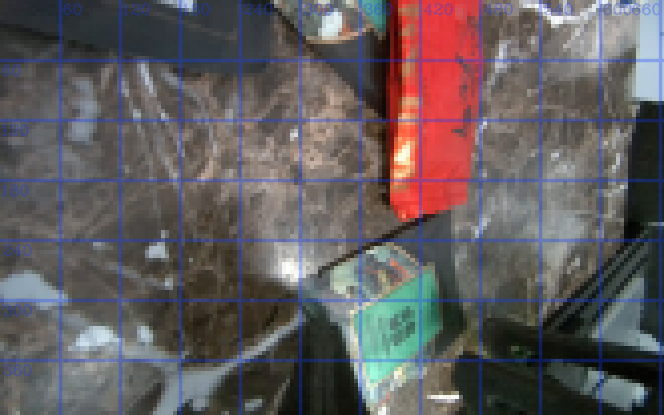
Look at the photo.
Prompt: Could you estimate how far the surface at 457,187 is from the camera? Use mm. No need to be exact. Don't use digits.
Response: one hundred eighteen millimetres

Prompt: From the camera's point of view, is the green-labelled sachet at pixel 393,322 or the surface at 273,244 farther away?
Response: the green-labelled sachet at pixel 393,322

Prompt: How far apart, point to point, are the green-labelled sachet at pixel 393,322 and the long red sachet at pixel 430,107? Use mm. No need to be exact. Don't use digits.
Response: ninety-one millimetres

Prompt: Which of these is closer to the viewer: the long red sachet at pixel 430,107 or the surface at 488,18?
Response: the long red sachet at pixel 430,107

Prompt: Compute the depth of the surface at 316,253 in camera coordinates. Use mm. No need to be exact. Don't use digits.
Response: ninety-four millimetres

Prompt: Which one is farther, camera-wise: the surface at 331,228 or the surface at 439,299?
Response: the surface at 439,299

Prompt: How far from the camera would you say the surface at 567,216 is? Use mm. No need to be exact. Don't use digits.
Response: one hundred ninety-six millimetres

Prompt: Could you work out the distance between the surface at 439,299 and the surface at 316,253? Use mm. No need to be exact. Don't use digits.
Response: seventy-nine millimetres

